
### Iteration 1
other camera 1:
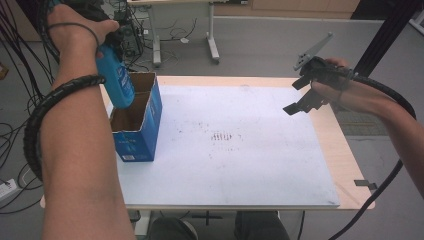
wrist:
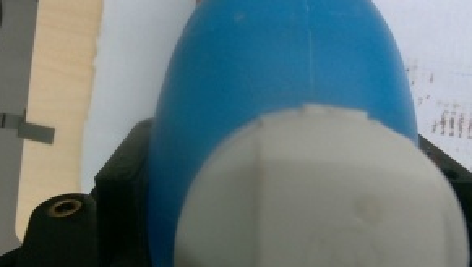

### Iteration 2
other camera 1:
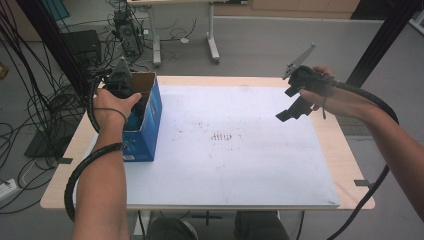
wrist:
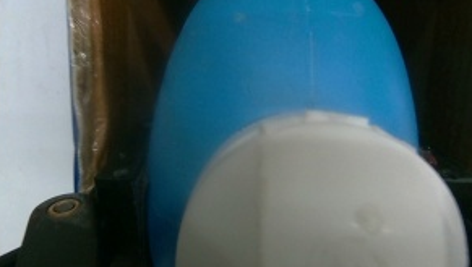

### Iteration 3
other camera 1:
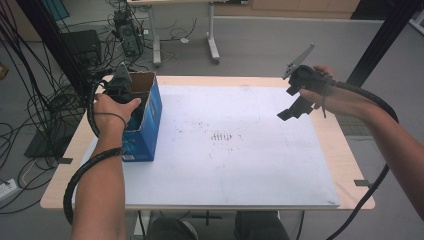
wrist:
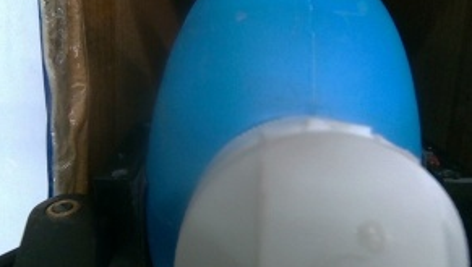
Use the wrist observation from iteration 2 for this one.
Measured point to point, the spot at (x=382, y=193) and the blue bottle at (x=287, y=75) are one inch apart.
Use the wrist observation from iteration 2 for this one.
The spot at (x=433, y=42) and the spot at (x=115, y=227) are four inches apart.
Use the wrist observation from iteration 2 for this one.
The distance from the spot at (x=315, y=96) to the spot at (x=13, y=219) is eleven inches.
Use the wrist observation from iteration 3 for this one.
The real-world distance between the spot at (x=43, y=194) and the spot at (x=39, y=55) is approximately four inches.
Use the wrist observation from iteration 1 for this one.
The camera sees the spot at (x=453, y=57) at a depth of seventeen inches.
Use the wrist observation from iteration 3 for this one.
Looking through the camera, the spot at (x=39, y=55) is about nine inches away.
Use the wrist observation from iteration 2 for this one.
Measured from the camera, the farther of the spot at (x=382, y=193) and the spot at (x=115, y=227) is the spot at (x=115, y=227).
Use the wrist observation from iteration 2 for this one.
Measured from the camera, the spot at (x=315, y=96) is three inches away.
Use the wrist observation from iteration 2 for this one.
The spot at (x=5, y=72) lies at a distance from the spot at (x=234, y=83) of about nine inches.
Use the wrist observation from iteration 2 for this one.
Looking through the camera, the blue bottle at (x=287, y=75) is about three inches away.
